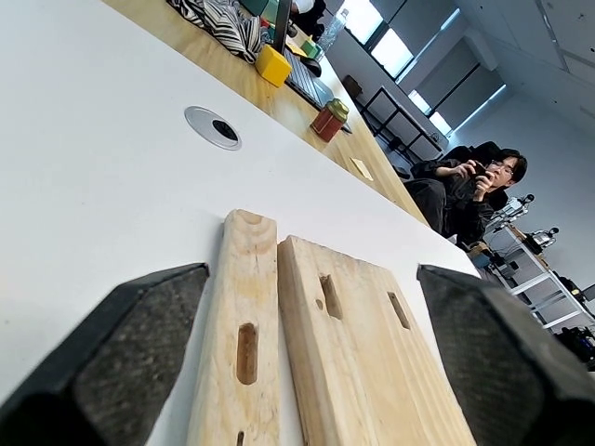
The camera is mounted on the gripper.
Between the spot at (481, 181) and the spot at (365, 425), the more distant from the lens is the spot at (481, 181).
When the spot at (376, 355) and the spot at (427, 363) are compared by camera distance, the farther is the spot at (427, 363).
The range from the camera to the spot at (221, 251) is 7 inches.
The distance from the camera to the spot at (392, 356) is 8 inches.
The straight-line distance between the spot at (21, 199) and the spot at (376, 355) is 9 inches.
